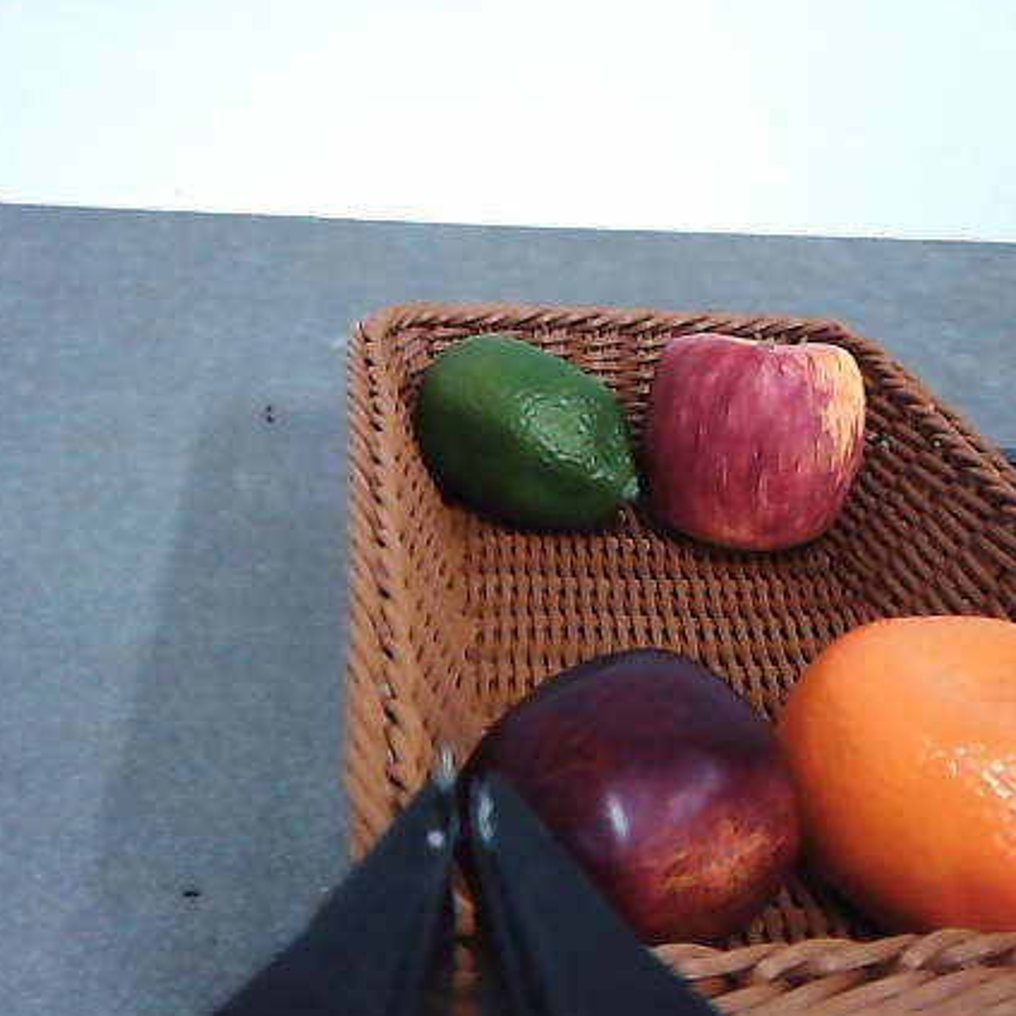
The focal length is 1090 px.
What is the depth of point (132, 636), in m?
0.33
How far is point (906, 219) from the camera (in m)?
0.75
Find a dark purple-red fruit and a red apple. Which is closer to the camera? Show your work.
Dark purple-red fruit: at (638, 794), depth ≈ 19.9 cm
Red apple: at (751, 442), depth ≈ 33.5 cm
Comparison: 19.9 < 33.5
Closer to the camera: dark purple-red fruit
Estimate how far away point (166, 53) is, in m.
0.64
